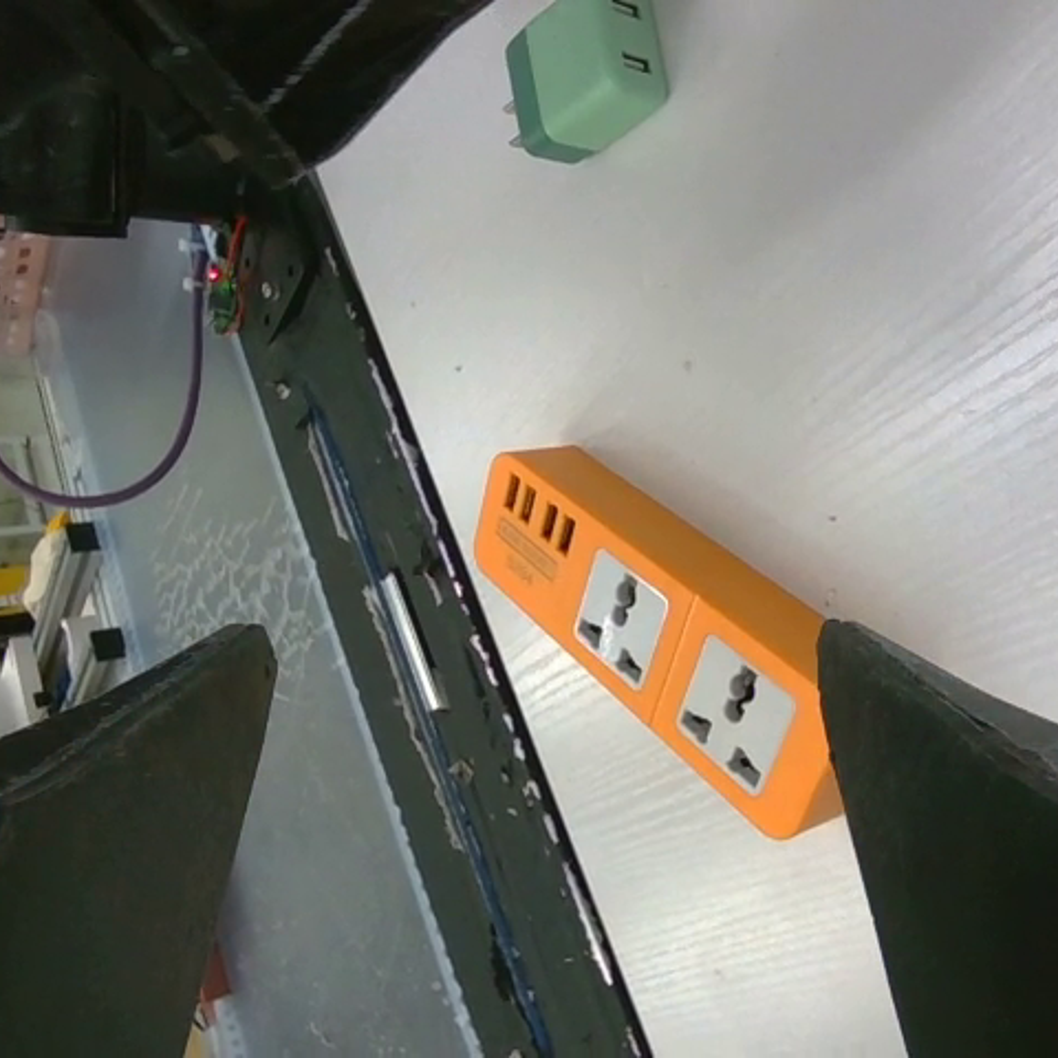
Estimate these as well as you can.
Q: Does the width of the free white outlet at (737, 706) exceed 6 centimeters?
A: no
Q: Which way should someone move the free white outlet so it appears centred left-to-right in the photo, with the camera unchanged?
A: left
